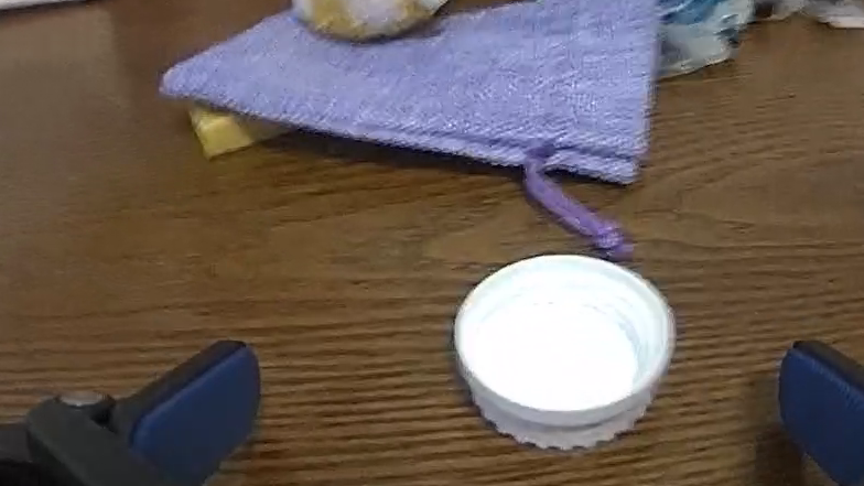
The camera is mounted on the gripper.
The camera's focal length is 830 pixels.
Suppose a sound pulse were emitted from the camera. Which would it hit later, the purple cloth pouch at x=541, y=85 or the white bottle cap at x=567, y=343?
Answer: The purple cloth pouch.
If the purple cloth pouch were perfectly sharp in this shot, would any blur on the white bottle cap at x=567, y=343 come from it being in front of the focus or behind the focus?
Answer: In front of the focus.
In image coordinates where y increases downward, which object has the smaller y value: the white bottle cap at x=567, y=343 or the purple cloth pouch?
Answer: The purple cloth pouch.
